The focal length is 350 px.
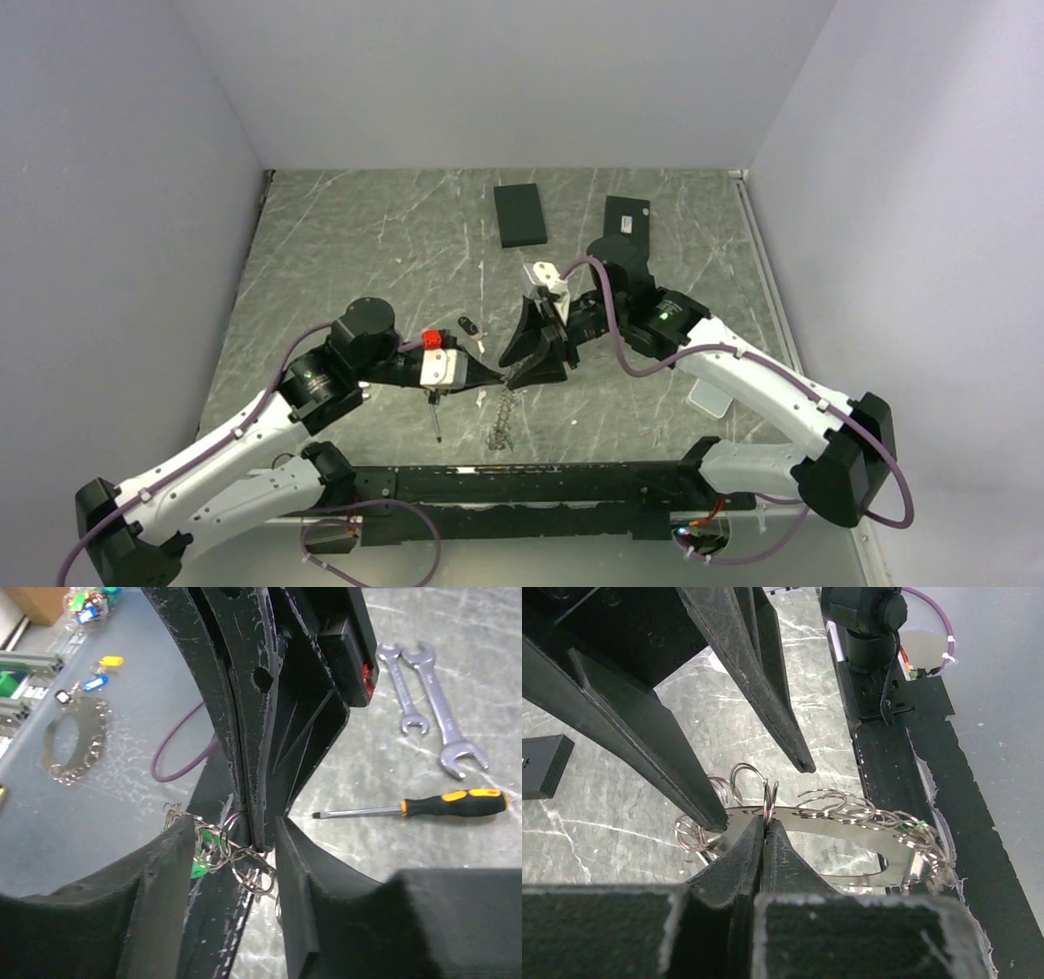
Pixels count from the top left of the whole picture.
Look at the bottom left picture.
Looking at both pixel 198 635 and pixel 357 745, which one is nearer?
pixel 198 635

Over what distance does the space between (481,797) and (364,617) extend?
304 millimetres

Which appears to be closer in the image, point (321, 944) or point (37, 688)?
point (321, 944)

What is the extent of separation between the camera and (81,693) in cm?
62.2

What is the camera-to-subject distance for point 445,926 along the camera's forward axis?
0.03 meters

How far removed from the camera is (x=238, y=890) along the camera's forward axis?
0.40 meters

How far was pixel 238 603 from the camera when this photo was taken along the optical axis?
0.11 m

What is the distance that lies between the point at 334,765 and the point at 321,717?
0.29m

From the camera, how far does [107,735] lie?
558 mm

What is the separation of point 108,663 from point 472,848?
64.3 centimetres

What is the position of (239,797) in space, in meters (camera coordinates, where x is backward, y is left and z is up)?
(-0.157, 0.009, -0.006)

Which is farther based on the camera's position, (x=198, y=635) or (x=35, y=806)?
(x=35, y=806)

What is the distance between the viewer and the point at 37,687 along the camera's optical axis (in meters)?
0.67

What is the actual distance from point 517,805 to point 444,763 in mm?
85

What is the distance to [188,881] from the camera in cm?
13.4

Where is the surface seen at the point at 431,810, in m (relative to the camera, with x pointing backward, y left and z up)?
(-0.386, -0.183, -0.029)

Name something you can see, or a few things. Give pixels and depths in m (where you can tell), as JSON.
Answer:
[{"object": "yellow-and-black screwdriver", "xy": [418, 806], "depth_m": 0.389}, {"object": "rings", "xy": [222, 848]}]

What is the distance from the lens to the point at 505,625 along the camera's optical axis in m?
0.51
